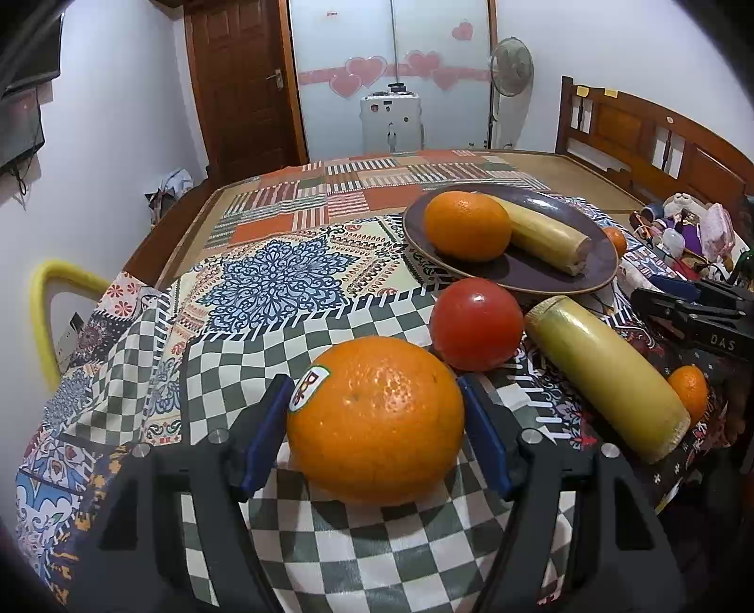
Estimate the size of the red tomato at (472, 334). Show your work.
Actual size ≈ 4.6 cm
Edge pixels: (458, 369), (494, 283)
Size in the image = √((494 - 458)² + (369 - 283)²) = 93 px
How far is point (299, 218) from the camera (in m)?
0.742
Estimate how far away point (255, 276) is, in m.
0.237
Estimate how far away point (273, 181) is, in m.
1.024
